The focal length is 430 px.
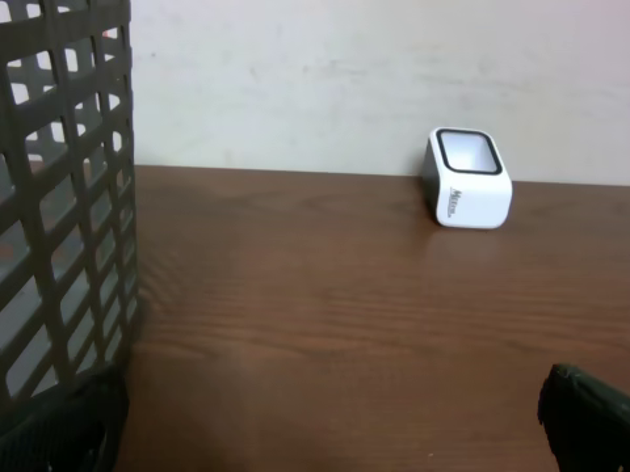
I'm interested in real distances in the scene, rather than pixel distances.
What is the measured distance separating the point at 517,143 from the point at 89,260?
0.607 meters

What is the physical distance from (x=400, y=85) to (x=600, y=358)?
391 mm

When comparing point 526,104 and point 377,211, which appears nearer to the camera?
point 377,211

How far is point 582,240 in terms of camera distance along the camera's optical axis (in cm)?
50.3

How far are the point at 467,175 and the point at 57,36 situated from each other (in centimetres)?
42.9

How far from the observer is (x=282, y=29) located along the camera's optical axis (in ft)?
1.669

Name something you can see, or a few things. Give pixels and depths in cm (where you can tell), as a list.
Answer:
- scanner [470, 177]: 48.4 cm
- large grey mesh basket [15, 197]

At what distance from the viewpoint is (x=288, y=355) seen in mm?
315

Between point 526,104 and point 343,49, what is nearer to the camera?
point 343,49

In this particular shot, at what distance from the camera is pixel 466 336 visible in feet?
1.140

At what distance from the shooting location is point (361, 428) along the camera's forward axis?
0.269 meters

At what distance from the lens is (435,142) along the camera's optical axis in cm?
52.1

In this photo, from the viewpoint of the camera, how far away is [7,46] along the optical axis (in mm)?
122

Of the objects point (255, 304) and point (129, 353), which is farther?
point (255, 304)

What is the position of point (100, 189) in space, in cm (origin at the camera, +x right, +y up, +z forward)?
(-9.8, 2.1, 19.7)

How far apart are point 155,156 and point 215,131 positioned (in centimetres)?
8.9

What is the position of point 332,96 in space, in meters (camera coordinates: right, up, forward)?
(0.024, 0.183, 0.558)

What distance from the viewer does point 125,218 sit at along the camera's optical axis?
243 mm
